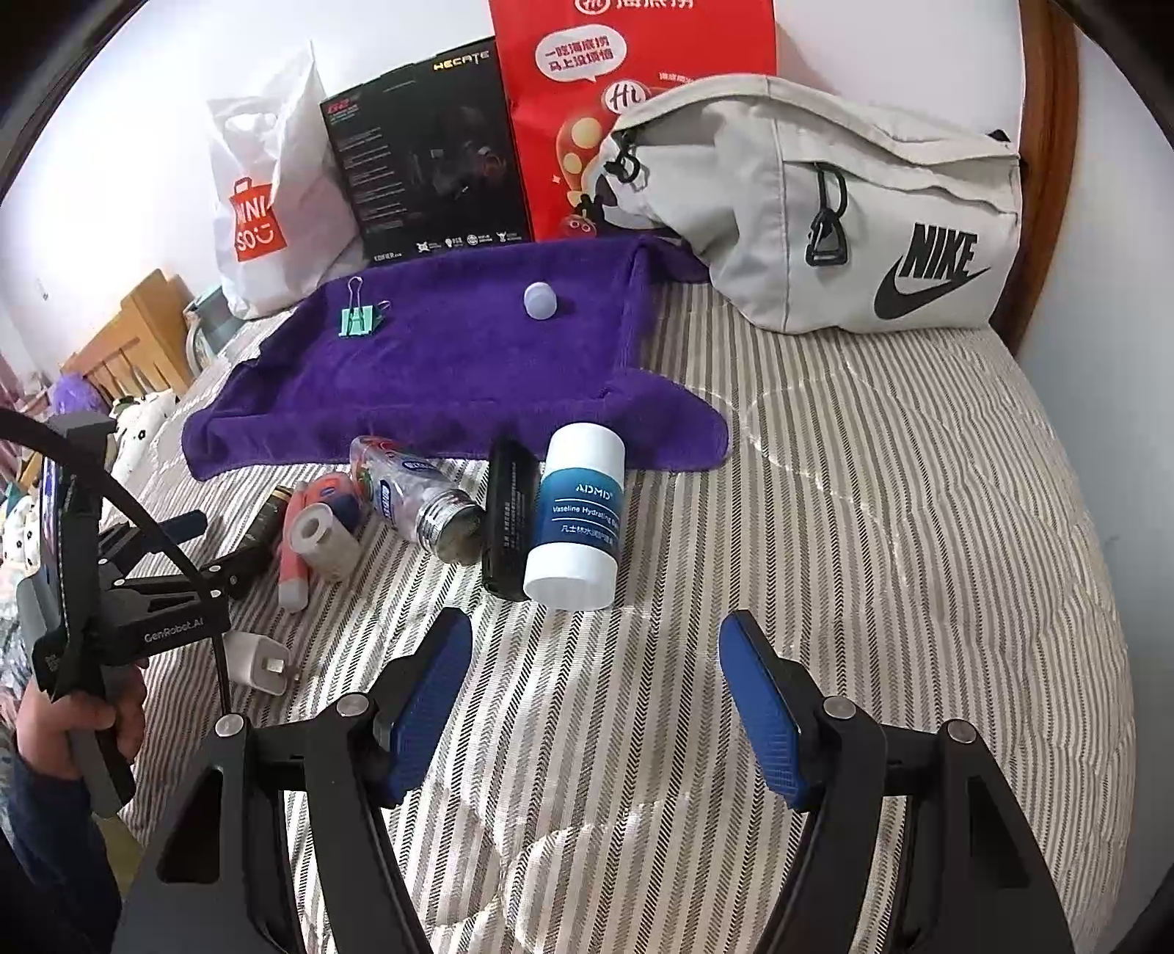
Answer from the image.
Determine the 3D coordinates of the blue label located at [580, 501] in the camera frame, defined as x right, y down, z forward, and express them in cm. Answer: (-0.6, 0.1, 17.6)
